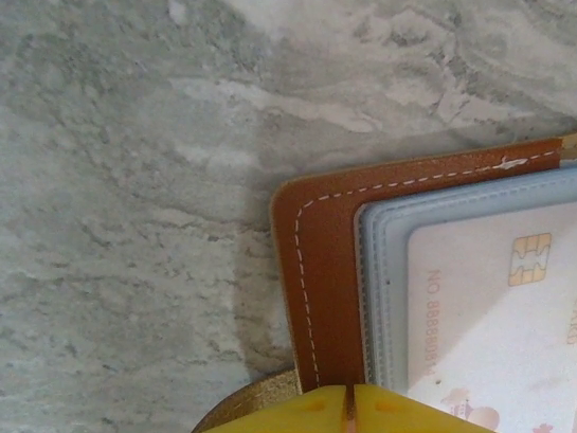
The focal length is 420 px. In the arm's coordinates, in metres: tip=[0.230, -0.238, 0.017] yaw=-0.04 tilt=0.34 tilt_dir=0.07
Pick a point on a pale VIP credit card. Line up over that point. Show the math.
Pale VIP credit card: at (508, 316)
Where the gripper would land: (341, 391)
Offset right in the image ≈ 0.035 m
Offset up in the image ≈ 0.019 m
Image right, in the arm's axes = (cos(yaw), sin(yaw)) = (cos(-0.04), sin(-0.04)) = (0.999, -0.040)
Image up, in the arm's axes = (-sin(yaw), cos(yaw)) = (0.040, 0.999)
Move = offset right · image right + offset up · image up = 0.035 · (0.999, -0.040) + 0.019 · (0.040, 0.999) = (0.036, 0.018) m
Target = tip + move = (0.230, -0.238) + (0.036, 0.018) = (0.266, -0.220) m
Length of the move = √(0.036² + 0.018²) = 0.040 m
Lined up before moving (within 0.02 m)? 0.040 ≥ 0.02, so no
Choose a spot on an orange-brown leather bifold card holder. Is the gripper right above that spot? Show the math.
Orange-brown leather bifold card holder: at (319, 284)
Where the gripper would land: (341, 391)
Offset right in the image ≈ -0.005 m
Offset up in the image ≈ 0.032 m
Image right, in the arm's axes = (cos(yaw), sin(yaw)) = (cos(-0.04), sin(-0.04)) = (0.999, -0.040)
Image up, in the arm's axes = (-sin(yaw), cos(yaw)) = (0.040, 0.999)
Move = offset right · image right + offset up · image up = -0.005 · (0.999, -0.040) + 0.032 · (0.040, 0.999) = (-0.004, 0.032) m
Target = tip + move = (0.230, -0.238) + (-0.004, 0.032) = (0.226, -0.206) m
Length of the move = √((-0.004)² + 0.032²) = 0.032 m
Lined up (within 0.02 m)? 0.032 ≥ 0.02, so no
